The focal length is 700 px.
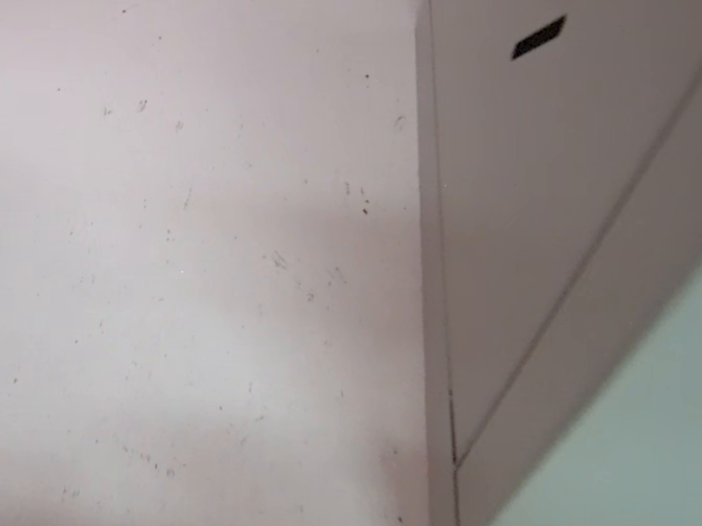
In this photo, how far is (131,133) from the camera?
0.808 feet

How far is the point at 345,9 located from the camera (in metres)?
0.309

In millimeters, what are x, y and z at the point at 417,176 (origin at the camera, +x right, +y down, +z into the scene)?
(19, -28, 254)

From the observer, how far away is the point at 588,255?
4.63 inches

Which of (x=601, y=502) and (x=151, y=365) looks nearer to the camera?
(x=601, y=502)

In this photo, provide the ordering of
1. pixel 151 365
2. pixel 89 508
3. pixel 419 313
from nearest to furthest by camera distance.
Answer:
1. pixel 89 508
2. pixel 151 365
3. pixel 419 313

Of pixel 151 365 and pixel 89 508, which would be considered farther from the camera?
pixel 151 365

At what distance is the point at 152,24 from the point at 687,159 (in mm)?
243

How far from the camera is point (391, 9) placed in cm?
31.3

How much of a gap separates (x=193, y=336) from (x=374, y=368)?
0.051 meters

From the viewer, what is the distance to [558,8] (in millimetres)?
145

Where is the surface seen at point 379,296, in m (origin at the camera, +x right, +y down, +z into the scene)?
(0.006, 0.009, 0.220)

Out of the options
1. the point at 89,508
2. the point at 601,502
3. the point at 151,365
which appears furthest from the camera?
the point at 151,365

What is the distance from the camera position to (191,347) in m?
0.197

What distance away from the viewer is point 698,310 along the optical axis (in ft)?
0.314

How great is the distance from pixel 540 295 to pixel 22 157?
7.06 inches

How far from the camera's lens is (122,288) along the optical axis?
20.5cm

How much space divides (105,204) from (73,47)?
0.086 metres

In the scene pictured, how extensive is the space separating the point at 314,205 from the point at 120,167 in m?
0.068

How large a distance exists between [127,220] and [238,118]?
6.1 cm

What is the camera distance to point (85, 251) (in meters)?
0.211

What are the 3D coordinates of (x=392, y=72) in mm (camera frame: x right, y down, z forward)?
(13, -70, 288)

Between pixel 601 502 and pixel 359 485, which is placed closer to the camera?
pixel 601 502
